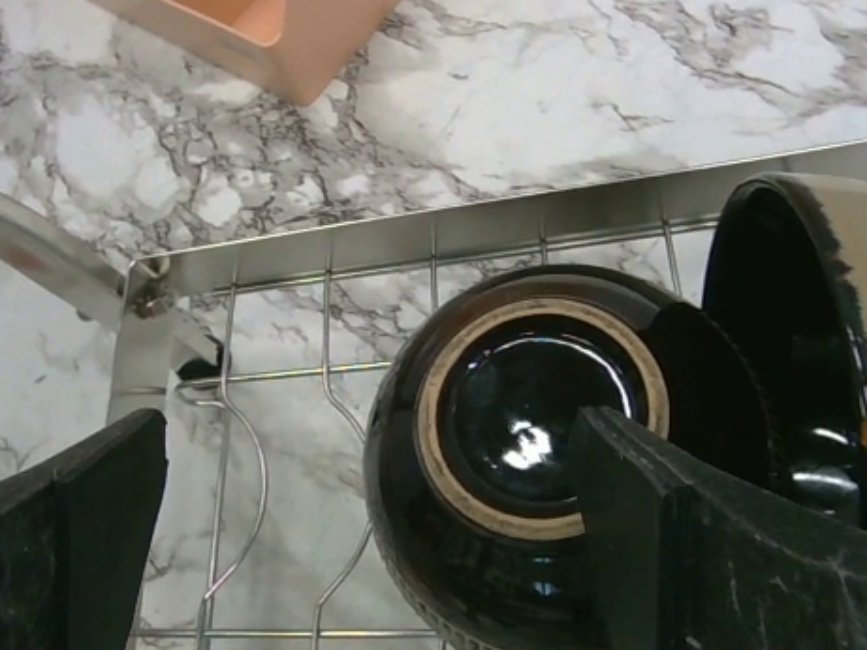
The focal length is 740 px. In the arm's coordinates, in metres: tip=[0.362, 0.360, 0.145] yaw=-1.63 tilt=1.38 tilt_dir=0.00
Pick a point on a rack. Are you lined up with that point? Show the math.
Rack: pixel (330, 275)
Where the gripper would land if lowered vertically: (407, 463)
Error right in the picture ≈ -0.041 m
Error up in the picture ≈ 0.090 m
Picture right, in the arm's axes = (cos(yaw), sin(yaw)) = (cos(-1.63), sin(-1.63)) = (-0.059, -0.998)
Picture up, in the arm's axes = (-sin(yaw), cos(yaw)) = (0.998, -0.059)
Move = error right · picture right + error up · picture up = -0.041 · (-0.059, -0.998) + 0.090 · (0.998, -0.059) = (0.092, 0.036) m
Target = tip + move = (0.362, 0.360) + (0.092, 0.036) = (0.454, 0.396) m
Length of the move = √(0.092² + 0.036²) = 0.099 m
Lined up (within 0.02 m)? 0.099 ≥ 0.02, so no
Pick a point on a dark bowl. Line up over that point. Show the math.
Dark bowl: pixel (476, 519)
Where the gripper would land if lowered vertically: (407, 463)
Error right in the picture ≈ 0.016 m
Error up in the picture ≈ -0.015 m
Picture right, in the arm's axes = (cos(yaw), sin(yaw)) = (cos(-1.63), sin(-1.63)) = (-0.059, -0.998)
Picture up, in the arm's axes = (-sin(yaw), cos(yaw)) = (0.998, -0.059)
Move = error right · picture right + error up · picture up = 0.016 · (-0.059, -0.998) + (-0.015) · (0.998, -0.059) = (-0.016, -0.015) m
Target = tip + move = (0.362, 0.360) + (-0.016, -0.015) = (0.346, 0.345) m
Length of the move = √((-0.016)² + (-0.015)²) = 0.022 m
Lined up before the move (within 0.02 m)? 0.022 ≥ 0.02, so no
